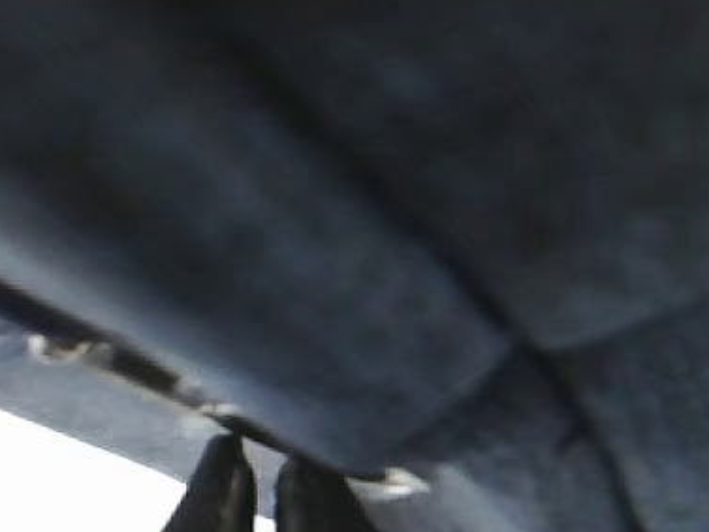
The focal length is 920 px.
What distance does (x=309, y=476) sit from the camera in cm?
10.3

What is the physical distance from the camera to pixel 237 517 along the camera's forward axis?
0.314 feet

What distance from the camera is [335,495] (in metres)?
0.099

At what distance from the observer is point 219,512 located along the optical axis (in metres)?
0.093

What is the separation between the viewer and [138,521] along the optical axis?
0.192 metres

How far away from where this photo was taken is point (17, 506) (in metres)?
0.214

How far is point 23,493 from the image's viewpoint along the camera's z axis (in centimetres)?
21.4
